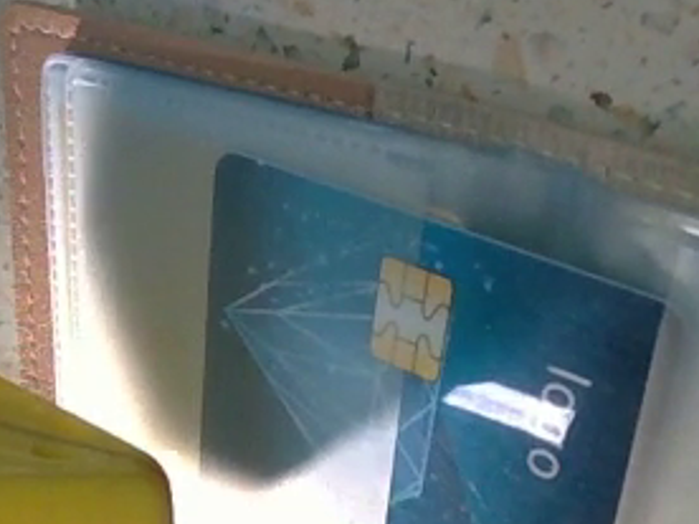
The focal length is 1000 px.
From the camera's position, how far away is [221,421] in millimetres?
133

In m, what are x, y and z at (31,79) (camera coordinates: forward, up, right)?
(0.146, 0.025, -0.044)

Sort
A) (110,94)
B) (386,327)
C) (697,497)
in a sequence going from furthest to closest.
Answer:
1. (110,94)
2. (386,327)
3. (697,497)

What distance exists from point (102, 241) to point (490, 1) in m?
0.069

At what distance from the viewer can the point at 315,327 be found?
0.387ft

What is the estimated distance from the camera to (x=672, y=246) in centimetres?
8.7

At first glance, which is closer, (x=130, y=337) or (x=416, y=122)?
(x=416, y=122)

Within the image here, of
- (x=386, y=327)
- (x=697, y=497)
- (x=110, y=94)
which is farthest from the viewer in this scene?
(x=110, y=94)

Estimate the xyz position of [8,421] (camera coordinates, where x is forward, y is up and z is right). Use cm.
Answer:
(11.5, -1.8, -3.9)

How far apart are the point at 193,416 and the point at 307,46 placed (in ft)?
0.175

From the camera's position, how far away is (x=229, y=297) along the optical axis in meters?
0.127

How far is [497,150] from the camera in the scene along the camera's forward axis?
0.098 m

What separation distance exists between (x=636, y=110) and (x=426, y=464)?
0.045 metres

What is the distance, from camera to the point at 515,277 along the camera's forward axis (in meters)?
0.098

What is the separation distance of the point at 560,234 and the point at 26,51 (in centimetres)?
8.6

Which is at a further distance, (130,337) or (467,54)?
(130,337)

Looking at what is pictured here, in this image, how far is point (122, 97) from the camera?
0.437ft

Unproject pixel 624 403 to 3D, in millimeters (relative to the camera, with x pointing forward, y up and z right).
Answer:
(93, -14, 27)

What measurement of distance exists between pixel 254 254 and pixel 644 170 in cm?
5.1

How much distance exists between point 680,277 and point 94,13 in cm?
8.4

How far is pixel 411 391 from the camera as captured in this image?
0.110 metres

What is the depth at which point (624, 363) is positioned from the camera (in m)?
0.093
